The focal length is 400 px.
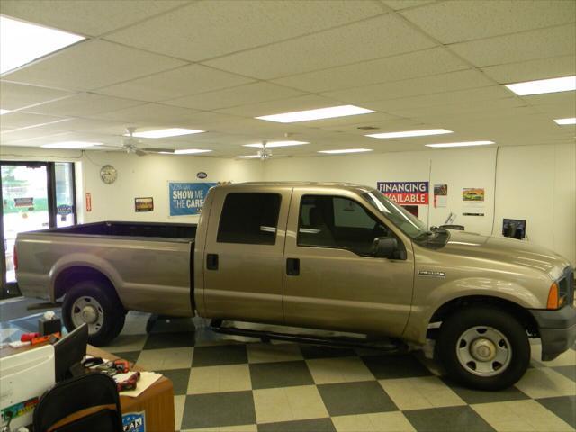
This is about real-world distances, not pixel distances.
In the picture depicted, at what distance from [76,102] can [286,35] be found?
2.51 m

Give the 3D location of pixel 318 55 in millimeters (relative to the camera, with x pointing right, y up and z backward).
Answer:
(181, 967, -2385)

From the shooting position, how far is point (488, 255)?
3301 mm

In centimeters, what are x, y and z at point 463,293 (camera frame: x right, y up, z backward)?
(142, -63, -319)

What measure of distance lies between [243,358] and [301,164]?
26.7 feet

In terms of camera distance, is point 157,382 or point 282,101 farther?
point 282,101

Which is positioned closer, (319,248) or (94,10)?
(94,10)

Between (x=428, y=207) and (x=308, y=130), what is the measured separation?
484 cm

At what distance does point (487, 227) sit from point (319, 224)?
21.5ft

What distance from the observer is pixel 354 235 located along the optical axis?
146 inches

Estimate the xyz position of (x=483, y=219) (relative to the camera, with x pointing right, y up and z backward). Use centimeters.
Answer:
(435, -7, -880)

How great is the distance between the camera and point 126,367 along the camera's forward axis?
7.14 ft

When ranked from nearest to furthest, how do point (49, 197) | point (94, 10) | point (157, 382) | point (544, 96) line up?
1. point (94, 10)
2. point (157, 382)
3. point (544, 96)
4. point (49, 197)

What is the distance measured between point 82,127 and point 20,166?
3.16 meters

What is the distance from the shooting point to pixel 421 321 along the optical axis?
130 inches

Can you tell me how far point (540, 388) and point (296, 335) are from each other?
2109mm

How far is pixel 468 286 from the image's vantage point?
3.18 m

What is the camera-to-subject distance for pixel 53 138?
20.4 feet

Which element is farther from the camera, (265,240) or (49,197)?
(49,197)

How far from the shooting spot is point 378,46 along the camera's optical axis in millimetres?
2227

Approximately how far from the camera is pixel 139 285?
403cm

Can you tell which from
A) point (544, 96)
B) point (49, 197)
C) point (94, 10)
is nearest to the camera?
point (94, 10)

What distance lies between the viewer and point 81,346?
1998 mm
